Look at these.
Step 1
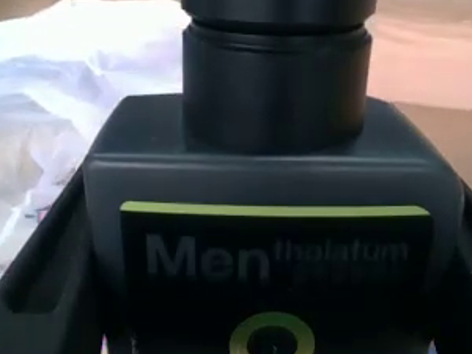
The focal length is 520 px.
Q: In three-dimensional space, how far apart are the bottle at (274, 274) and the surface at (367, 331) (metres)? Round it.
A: 0.02 m or so.
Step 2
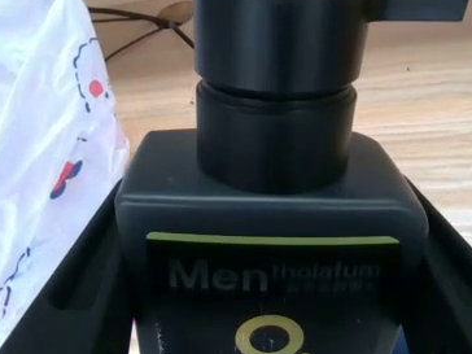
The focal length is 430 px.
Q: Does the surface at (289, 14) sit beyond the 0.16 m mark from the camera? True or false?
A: false
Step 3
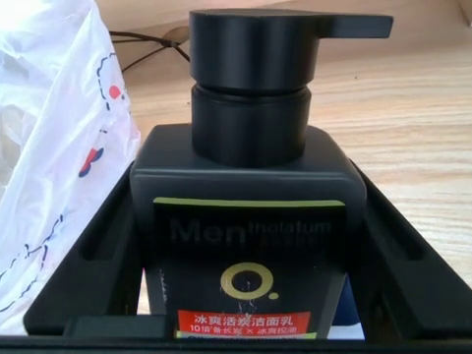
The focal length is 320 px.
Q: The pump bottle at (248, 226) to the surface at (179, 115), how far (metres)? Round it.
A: I'd say 0.29 m.
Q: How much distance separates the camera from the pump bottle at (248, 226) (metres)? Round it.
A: Roughly 0.08 m from the viewpoint.
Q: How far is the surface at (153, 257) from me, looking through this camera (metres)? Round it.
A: 0.09 m.
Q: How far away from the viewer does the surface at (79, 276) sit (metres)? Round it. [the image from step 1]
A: That's 0.08 m.
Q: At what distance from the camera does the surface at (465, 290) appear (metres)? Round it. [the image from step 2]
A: It's about 0.08 m away.
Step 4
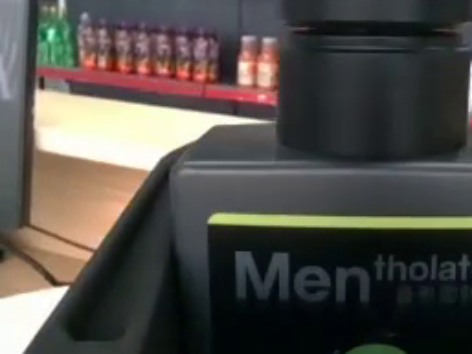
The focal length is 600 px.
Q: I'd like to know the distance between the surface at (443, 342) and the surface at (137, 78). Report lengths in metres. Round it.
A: My estimate is 1.98 m.
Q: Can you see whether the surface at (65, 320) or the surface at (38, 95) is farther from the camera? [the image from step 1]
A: The surface at (38, 95) is farther.
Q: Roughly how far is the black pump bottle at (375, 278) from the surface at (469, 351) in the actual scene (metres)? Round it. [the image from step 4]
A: 0.02 m or so.
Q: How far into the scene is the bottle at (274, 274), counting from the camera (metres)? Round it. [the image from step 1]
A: Looks like 0.09 m.
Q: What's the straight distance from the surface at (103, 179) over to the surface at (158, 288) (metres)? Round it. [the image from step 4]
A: My estimate is 0.49 m.
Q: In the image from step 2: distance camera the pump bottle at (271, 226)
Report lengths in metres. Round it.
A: The camera is 0.08 m from the pump bottle at (271, 226).
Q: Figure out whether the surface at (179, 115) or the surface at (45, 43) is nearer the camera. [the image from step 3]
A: That's the surface at (45, 43).
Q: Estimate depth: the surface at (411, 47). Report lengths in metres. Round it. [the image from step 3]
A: Roughly 0.32 m.
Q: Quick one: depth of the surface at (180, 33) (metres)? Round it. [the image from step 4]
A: 2.00 m from the camera.
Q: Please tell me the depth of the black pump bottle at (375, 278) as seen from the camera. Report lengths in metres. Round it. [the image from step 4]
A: About 0.08 m from the camera.
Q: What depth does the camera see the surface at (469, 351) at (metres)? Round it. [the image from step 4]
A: Roughly 0.08 m from the viewpoint.
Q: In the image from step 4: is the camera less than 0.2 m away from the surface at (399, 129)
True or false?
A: true
